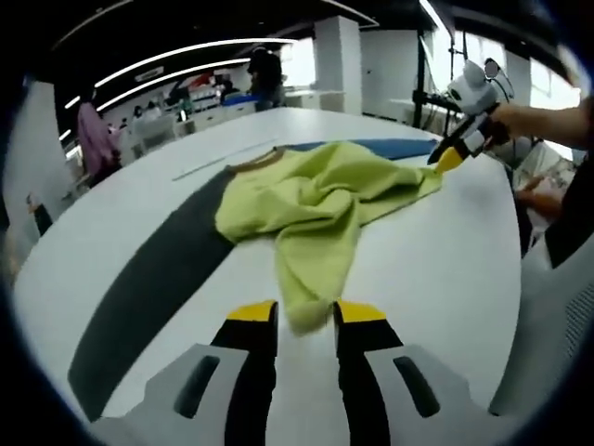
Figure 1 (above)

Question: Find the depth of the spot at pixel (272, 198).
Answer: Around 19.3 cm.

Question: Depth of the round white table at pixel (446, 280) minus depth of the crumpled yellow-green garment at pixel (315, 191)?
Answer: Around -8.3 cm.

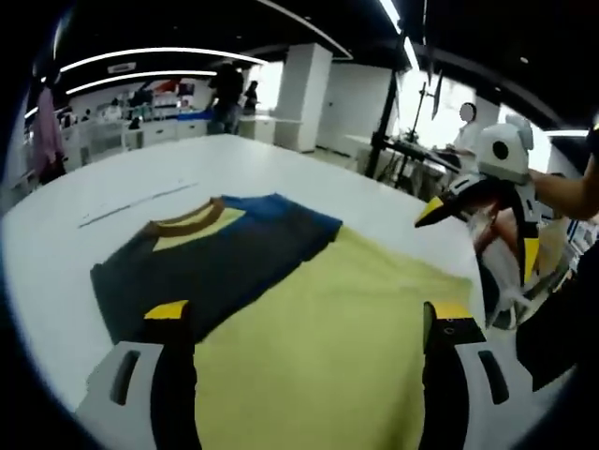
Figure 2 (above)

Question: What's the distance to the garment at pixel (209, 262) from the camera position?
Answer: Around 19.6 cm.

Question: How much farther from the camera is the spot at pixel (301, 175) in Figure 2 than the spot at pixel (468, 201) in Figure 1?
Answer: 28.5 cm.

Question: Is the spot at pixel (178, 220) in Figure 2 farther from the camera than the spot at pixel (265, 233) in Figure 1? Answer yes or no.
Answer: Yes.

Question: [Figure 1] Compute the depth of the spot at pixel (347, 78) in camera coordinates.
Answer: Around 341.9 cm.

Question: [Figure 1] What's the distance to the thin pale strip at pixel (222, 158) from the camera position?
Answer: Around 41.0 cm.

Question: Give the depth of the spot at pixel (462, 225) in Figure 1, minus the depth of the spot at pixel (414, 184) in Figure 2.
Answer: -164.0 cm.

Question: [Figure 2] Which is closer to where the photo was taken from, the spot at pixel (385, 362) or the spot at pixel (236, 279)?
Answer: The spot at pixel (385, 362).

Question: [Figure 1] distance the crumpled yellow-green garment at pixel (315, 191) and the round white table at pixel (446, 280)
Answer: Around 16.7 cm.

